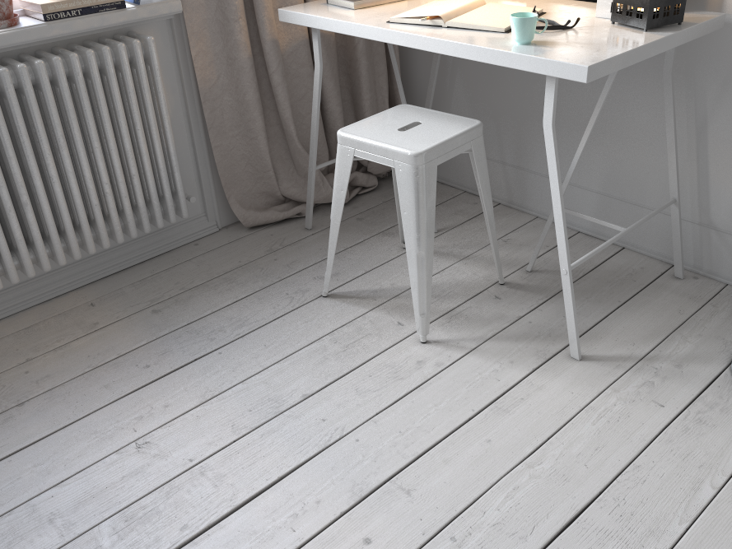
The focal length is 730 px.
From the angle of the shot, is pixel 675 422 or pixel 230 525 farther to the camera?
pixel 675 422

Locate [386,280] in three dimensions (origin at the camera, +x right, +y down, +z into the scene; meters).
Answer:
(0.07, 0.02, 2.33)

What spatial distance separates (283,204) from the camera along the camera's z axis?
2730mm

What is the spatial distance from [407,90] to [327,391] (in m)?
1.50

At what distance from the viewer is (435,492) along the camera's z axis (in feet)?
5.13

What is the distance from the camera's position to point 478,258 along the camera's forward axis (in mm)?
2416

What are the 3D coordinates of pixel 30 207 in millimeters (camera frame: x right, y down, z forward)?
(-958, -192, 2094)

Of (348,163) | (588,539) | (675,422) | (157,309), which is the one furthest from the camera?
(157,309)

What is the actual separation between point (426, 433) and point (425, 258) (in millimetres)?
473

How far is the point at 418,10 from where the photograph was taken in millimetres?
2040

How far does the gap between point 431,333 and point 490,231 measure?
1.16 ft

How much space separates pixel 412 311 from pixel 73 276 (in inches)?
43.9

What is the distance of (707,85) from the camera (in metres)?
2.04

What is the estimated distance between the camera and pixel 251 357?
201cm

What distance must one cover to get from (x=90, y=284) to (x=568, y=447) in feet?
5.25

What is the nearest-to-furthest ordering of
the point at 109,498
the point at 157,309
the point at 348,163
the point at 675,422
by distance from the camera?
the point at 109,498 → the point at 675,422 → the point at 348,163 → the point at 157,309

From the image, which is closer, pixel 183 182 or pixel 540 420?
pixel 540 420

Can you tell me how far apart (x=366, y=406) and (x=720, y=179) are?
1.23 metres

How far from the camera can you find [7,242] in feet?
7.17

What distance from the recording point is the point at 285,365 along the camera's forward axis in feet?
6.47

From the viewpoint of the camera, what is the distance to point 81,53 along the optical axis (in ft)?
6.83

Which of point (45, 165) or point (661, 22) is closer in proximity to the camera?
point (661, 22)

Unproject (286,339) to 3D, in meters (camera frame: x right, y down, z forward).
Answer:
(-0.23, 0.18, 2.08)
